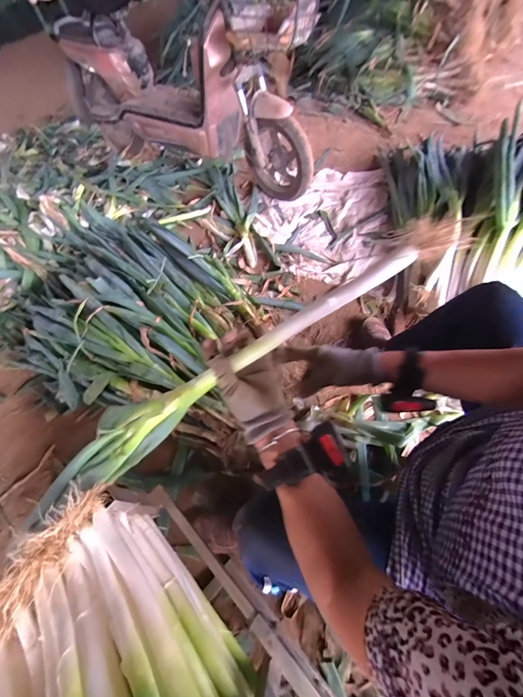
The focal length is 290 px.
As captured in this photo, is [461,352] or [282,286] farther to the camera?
[282,286]

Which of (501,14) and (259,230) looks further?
(501,14)

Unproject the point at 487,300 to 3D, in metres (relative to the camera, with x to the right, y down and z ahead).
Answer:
(0.438, -0.093, 0.562)

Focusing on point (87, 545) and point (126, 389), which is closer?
point (87, 545)

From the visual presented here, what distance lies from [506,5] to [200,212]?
6.423 ft

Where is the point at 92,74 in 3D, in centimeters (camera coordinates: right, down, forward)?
(-78.0, -126.6, 133.8)

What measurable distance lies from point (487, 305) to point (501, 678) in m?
0.572

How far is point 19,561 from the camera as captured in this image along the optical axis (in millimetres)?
450

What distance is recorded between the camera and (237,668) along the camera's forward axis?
436mm

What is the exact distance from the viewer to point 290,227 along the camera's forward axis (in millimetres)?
1281

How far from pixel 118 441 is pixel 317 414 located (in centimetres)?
52.1

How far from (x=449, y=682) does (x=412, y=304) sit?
2.939 ft

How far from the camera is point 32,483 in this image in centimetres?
82.5

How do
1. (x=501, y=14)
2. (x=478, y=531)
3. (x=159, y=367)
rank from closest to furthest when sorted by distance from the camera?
1. (x=478, y=531)
2. (x=159, y=367)
3. (x=501, y=14)

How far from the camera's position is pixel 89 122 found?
1.523 meters

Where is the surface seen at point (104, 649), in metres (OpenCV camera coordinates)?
(-0.211, 0.403, 0.389)

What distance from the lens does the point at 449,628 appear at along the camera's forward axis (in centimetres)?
19.6

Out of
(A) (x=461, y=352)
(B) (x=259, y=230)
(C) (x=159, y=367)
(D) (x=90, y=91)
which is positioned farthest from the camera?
(D) (x=90, y=91)

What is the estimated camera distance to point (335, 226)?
1256 millimetres

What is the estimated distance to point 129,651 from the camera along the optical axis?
1.194 feet

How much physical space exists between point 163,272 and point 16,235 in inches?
26.79

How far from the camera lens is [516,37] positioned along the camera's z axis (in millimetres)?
1568

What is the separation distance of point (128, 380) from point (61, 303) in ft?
1.290
